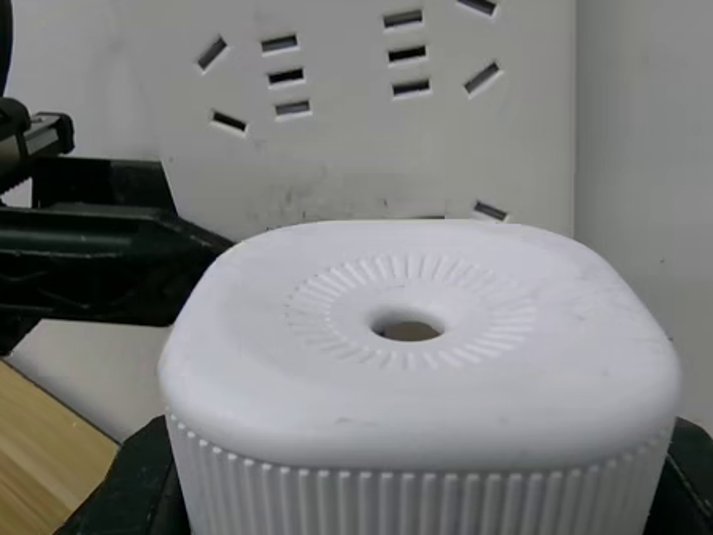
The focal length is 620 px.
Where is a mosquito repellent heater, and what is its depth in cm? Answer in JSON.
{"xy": [418, 448], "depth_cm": 5.7}
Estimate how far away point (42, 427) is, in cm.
45.6
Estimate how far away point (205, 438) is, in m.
0.06
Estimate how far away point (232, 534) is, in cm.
6.4
